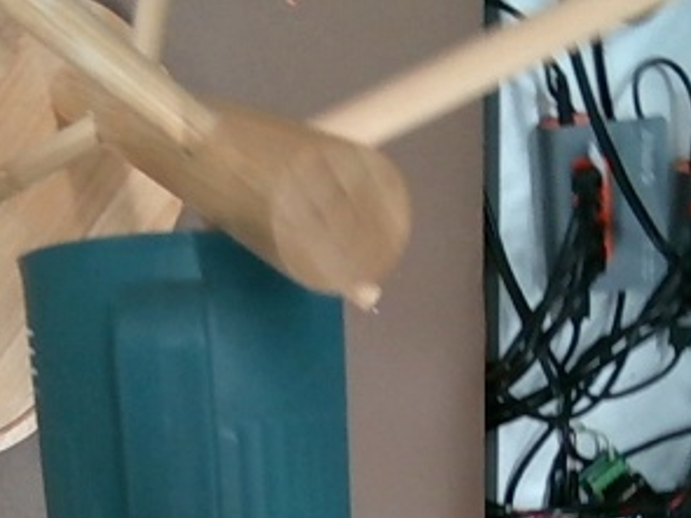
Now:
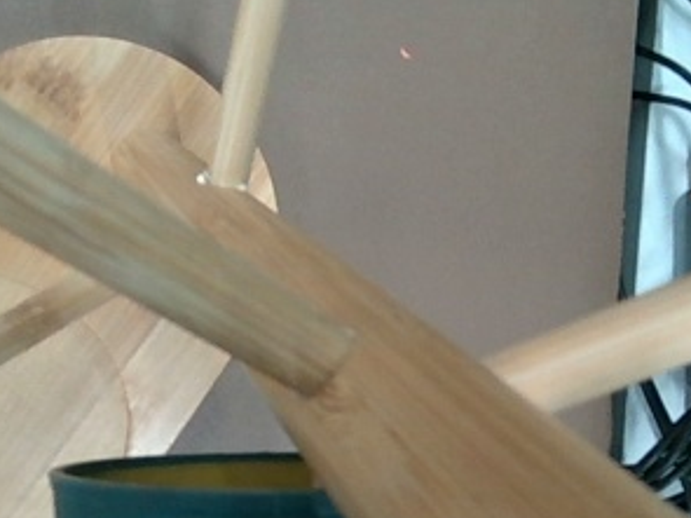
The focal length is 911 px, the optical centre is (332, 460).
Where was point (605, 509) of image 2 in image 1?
[331, 142]
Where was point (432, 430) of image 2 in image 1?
[254, 136]
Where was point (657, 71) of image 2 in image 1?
[503, 17]
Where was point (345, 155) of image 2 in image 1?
[244, 87]
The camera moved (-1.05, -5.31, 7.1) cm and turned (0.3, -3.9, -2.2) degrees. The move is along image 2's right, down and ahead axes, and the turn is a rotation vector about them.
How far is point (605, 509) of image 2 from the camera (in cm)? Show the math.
Same point in image 1: (331, 142)
Lens distortion: small
Without the rotation = (331, 142) rotated by (-0.3, 3.9, 2.2) degrees = (405, 148)
Disparity in y = 148 - 509 = -361 px
Pixels from centre = 148 - 460 = -312 px
Depth = (focal length · move down - pixels from centre · move ahead) / disparity = (911 · (-5.31) - (-312) · 7.1) / (-361) = (-4837.41 - (-2215.2)) / (-361) = -2622.21 / (-361) = 7.3 cm
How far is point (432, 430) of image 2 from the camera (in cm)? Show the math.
Same point in image 1: (254, 136)
Lens distortion: small
Without the rotation = (254, 136) rotated by (-0.3, 3.9, 2.2) degrees = (329, 141)
Disparity in y = 141 - 430 = -289 px
Pixels from centre = 141 - 460 = -319 px
Depth = (focal length · move down - pixels from centre · move ahead) / disparity = (911 · (-5.31) - (-319) · 7.1) / (-289) = (-4837.41 - (-2264.9)) / (-289) = -2572.51 / (-289) = 8.9 cm
